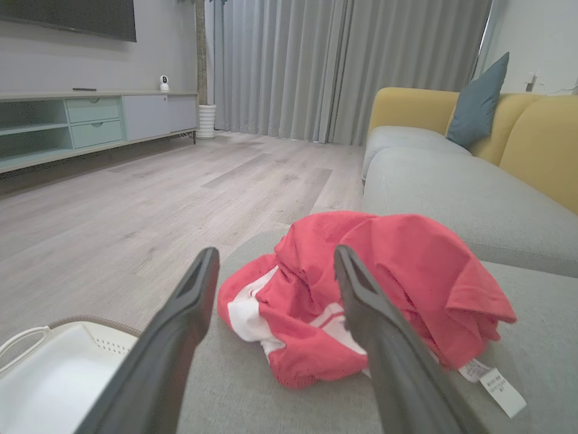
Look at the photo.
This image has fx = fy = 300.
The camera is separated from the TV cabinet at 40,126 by 5.2 ft.
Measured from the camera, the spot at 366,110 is 11.6 ft away.
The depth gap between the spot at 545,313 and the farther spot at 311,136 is 11.3 ft.
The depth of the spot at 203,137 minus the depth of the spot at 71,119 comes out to 5.4 ft.
